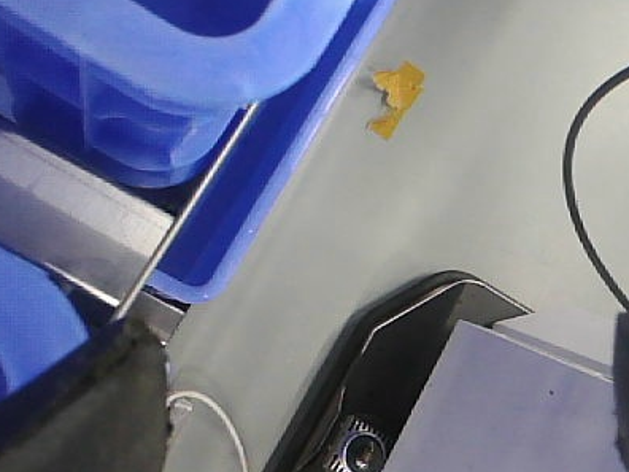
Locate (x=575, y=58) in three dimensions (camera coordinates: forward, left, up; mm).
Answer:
(1205, -418, 284)

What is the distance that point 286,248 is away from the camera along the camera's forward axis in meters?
1.09

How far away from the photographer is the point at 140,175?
301 millimetres

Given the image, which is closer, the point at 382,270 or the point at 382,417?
the point at 382,417

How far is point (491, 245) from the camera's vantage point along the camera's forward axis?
3.724ft

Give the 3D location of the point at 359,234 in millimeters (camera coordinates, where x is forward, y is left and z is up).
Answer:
(1106, -64, 2)

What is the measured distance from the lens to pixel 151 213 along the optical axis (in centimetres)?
30.1

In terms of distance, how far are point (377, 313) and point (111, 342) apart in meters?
0.96

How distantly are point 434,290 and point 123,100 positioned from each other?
0.84 meters

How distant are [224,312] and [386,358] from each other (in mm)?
229

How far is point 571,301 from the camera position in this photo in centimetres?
114.4

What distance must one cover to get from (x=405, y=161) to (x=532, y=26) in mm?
317

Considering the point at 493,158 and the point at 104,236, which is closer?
the point at 104,236

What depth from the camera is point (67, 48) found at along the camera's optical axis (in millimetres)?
159

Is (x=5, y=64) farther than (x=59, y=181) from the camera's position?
No

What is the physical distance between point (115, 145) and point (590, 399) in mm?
523

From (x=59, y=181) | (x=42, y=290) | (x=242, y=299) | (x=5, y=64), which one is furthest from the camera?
(x=242, y=299)

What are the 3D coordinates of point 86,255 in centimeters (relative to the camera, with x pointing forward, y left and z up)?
(29.4, 8.2, -0.7)

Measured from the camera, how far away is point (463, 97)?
45.78 inches

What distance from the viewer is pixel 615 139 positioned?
120.9 cm

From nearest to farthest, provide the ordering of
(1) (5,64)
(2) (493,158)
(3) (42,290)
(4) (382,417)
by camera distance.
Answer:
(3) (42,290), (1) (5,64), (4) (382,417), (2) (493,158)

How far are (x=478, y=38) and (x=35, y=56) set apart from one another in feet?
3.45

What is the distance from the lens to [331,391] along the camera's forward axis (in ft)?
3.31
